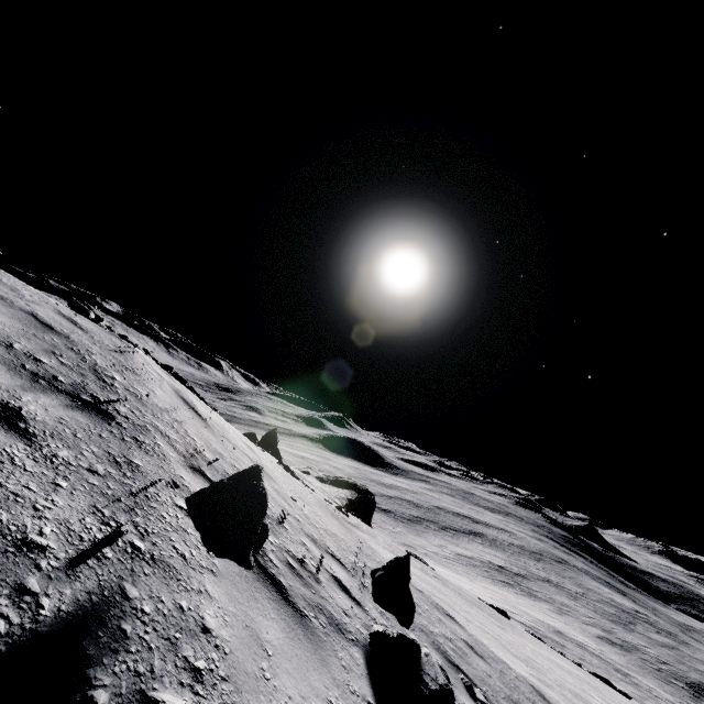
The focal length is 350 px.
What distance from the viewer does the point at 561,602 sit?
49.4 m

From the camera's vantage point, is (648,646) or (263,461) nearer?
(263,461)

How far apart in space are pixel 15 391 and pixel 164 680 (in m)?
2.62

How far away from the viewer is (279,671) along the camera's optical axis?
7.43 ft

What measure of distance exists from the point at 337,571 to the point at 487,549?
76.1 meters

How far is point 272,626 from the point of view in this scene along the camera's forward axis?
262cm

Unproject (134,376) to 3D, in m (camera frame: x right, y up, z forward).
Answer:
(-3.35, -0.38, 5.43)

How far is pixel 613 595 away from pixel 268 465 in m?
90.2

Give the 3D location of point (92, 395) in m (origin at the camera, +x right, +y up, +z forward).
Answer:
(-2.83, -0.48, 3.85)

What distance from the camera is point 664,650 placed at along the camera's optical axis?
4503 centimetres

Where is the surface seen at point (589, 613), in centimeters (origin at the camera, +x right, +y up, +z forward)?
(3302, -3639, 4903)

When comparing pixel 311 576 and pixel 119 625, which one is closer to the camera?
pixel 119 625

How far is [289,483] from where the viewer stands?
8.27 m

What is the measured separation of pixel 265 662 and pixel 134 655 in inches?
35.8

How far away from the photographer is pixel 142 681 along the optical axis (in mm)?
1599

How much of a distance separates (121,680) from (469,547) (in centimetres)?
7538

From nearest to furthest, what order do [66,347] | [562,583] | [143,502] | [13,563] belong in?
[13,563]
[143,502]
[66,347]
[562,583]

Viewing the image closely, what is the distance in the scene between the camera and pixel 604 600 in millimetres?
59562

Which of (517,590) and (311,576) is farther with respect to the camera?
(517,590)

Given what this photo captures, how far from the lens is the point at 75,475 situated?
2.47 meters

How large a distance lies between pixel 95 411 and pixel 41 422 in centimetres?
77

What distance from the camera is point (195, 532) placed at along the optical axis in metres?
2.87

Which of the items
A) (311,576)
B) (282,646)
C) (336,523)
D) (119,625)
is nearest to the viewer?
(119,625)
